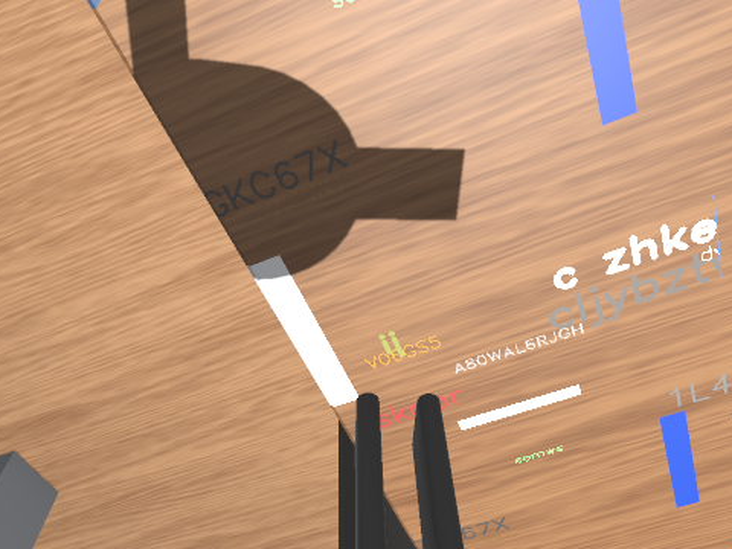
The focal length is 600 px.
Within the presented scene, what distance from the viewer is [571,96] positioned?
18.7 centimetres

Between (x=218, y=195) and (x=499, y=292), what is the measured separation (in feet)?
0.35

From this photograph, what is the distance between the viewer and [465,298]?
22.5 cm

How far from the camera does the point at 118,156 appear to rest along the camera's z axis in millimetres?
967

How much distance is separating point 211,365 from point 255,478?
34.7cm

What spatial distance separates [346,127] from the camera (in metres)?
0.19

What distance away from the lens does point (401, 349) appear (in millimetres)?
237

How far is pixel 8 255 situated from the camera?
1055 millimetres

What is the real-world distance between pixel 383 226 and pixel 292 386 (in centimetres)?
107.8

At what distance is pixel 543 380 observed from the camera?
9.80 inches

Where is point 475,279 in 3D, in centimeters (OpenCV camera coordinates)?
(4.0, 0.2, 22.1)

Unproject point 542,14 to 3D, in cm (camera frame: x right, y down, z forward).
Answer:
(5.1, -7.5, 17.4)

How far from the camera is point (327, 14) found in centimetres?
17.1

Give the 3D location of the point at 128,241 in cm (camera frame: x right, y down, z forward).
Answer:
(-41.6, -5.7, 105.0)

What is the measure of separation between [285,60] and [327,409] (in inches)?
45.73

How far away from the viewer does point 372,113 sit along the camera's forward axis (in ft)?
0.61

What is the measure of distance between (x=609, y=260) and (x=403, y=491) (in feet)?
0.47

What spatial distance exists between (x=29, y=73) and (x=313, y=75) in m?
0.90
